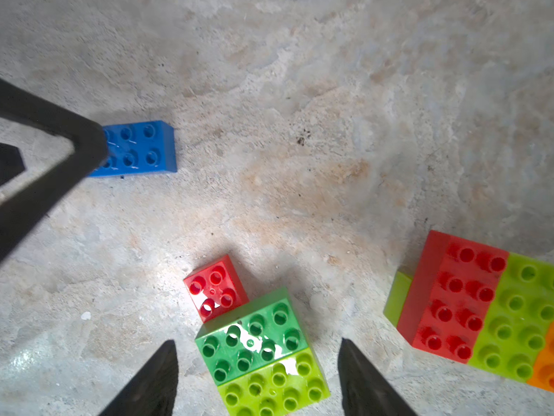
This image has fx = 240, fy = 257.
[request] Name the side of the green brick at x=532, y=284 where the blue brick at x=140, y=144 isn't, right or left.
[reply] right
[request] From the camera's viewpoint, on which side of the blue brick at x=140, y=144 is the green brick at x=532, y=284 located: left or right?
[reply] right
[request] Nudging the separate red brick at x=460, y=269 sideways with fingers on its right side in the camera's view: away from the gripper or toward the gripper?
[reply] toward the gripper
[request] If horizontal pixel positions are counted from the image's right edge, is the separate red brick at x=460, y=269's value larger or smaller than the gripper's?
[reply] smaller
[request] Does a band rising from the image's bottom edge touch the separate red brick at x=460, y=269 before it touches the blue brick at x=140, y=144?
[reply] yes
